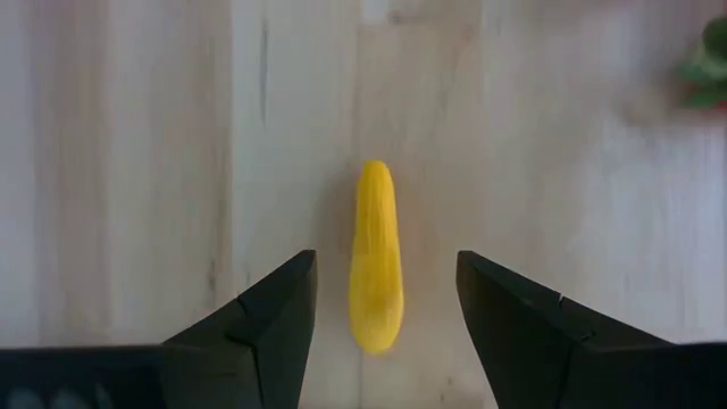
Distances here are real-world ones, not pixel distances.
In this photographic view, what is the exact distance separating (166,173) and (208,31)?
0.05 m

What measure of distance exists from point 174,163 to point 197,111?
2.0cm

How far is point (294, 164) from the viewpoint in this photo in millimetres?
132

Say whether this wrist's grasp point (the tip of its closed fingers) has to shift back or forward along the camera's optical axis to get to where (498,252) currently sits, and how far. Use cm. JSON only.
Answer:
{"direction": "forward", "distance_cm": 2.2}

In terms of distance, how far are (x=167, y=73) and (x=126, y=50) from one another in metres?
0.02

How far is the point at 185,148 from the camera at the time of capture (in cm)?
13.1

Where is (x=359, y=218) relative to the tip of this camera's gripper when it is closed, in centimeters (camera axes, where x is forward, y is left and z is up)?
(1.3, 1.1, 1.4)

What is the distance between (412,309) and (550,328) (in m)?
0.07

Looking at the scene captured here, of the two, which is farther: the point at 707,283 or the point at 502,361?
the point at 707,283

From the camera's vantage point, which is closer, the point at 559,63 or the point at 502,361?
the point at 502,361

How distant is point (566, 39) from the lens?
0.13 meters

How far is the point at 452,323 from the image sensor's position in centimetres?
13.1

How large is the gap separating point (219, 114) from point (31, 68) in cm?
7.0

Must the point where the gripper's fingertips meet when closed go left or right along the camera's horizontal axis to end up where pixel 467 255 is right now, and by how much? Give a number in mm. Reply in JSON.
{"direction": "right", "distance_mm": 19}

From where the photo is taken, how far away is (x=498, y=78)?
0.432ft

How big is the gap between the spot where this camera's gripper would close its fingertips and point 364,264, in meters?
0.01

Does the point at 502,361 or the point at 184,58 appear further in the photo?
the point at 184,58

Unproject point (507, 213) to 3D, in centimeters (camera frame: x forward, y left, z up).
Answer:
(13.1, -5.2, -0.3)

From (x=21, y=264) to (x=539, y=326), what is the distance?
0.17 meters

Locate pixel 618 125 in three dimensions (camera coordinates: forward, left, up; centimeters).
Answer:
(13.1, -9.2, 2.8)

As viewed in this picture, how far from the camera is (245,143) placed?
0.13 metres

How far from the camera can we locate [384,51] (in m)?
0.13

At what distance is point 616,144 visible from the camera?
0.13 meters

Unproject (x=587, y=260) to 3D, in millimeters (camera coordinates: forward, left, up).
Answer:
(131, -81, -20)

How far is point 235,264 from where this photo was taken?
0.431ft
